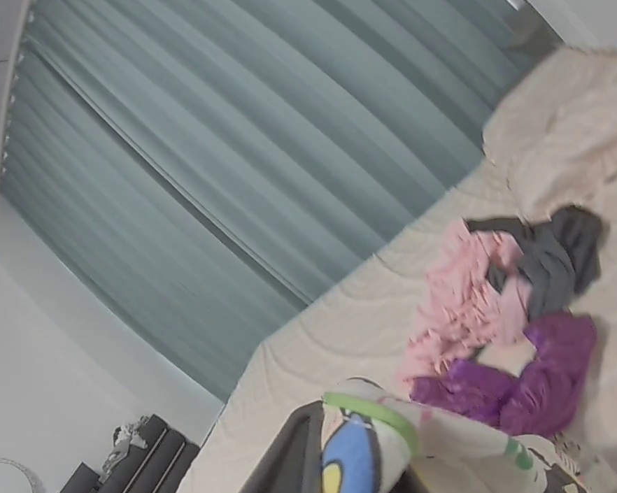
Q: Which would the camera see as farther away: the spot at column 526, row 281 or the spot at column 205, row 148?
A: The spot at column 205, row 148.
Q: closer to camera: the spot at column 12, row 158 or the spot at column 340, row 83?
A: The spot at column 340, row 83.
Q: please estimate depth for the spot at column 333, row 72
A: 1.41 m.
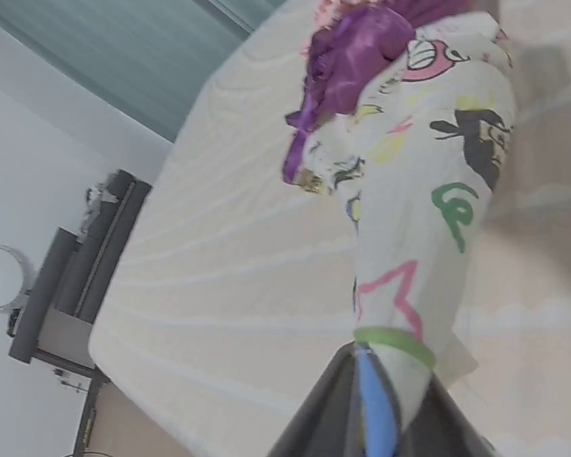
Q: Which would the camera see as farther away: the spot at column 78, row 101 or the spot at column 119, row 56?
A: The spot at column 78, row 101.
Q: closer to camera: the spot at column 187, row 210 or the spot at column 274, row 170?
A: The spot at column 274, row 170.
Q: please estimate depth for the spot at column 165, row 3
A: 1.73 m.
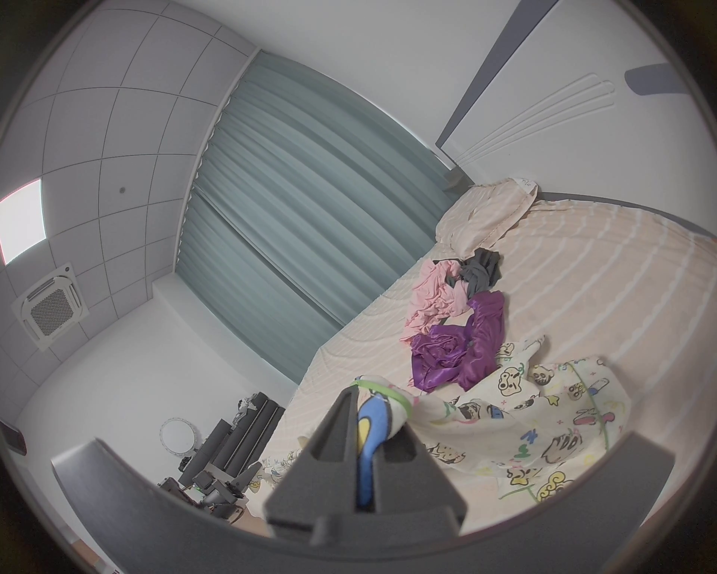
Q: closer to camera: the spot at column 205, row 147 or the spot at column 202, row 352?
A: The spot at column 205, row 147.
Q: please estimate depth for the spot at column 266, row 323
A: 2.33 m.
